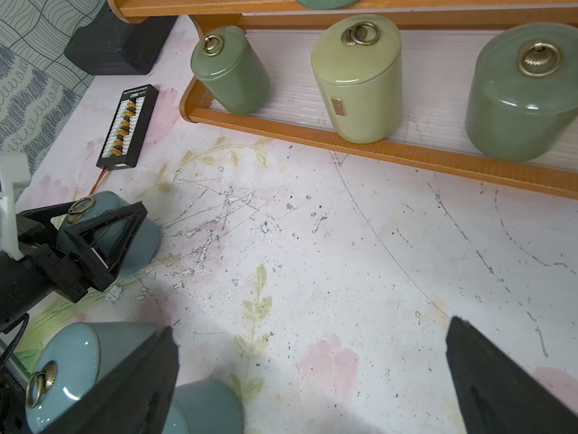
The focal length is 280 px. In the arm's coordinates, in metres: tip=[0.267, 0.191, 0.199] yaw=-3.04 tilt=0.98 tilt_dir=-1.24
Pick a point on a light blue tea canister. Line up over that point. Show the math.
Light blue tea canister: pixel (85, 350)
Where the gripper would land: (377, 338)
Offset right in the image ≈ -0.235 m
Offset up in the image ≈ -0.011 m
Image right, in the arm's axes = (cos(yaw), sin(yaw)) = (cos(-3.04), sin(-3.04)) = (-0.995, -0.101)
Image up, in the arm's axes = (-sin(yaw), cos(yaw)) = (0.101, -0.995)
Move = offset right · image right + offset up · image up = -0.235 · (-0.995, -0.101) + (-0.011) · (0.101, -0.995) = (0.233, 0.035) m
Target = tip + move = (0.267, 0.191) + (0.233, 0.035) = (0.500, 0.226) m
Length of the move = √(0.233² + 0.035²) = 0.236 m
Lined up before the move (within 0.02 m)? 0.236 ≥ 0.02, so no
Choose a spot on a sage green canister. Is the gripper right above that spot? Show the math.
Sage green canister: pixel (541, 66)
Where the gripper would land: (377, 338)
Offset right in the image ≈ 0.133 m
Offset up in the image ≈ 0.148 m
Image right, in the arm's axes = (cos(yaw), sin(yaw)) = (cos(-3.04), sin(-3.04)) = (-0.995, -0.101)
Image up, in the arm's axes = (-sin(yaw), cos(yaw)) = (0.101, -0.995)
Move = offset right · image right + offset up · image up = 0.133 · (-0.995, -0.101) + 0.148 · (0.101, -0.995) = (-0.117, -0.161) m
Target = tip + move = (0.267, 0.191) + (-0.117, -0.161) = (0.150, 0.030) m
Length of the move = √((-0.117)² + (-0.161)²) = 0.199 m
Lined up (within 0.02 m)? 0.199 ≥ 0.02, so no
